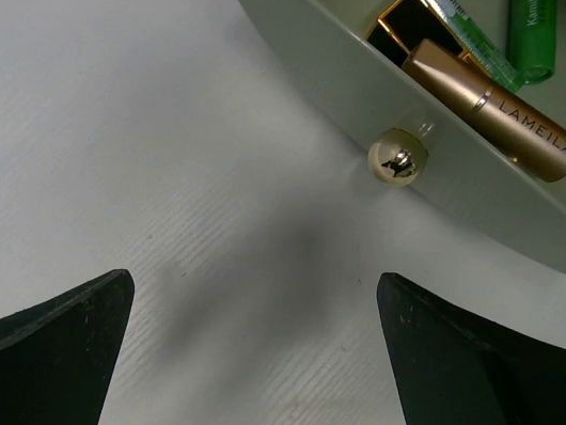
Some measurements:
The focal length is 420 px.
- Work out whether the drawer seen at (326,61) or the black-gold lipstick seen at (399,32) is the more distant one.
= black-gold lipstick
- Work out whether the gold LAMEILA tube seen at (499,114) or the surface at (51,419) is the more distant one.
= gold LAMEILA tube seen at (499,114)
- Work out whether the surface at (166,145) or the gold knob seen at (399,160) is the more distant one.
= surface at (166,145)
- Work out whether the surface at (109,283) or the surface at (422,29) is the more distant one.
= surface at (422,29)
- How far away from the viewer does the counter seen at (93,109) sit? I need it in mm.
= 213
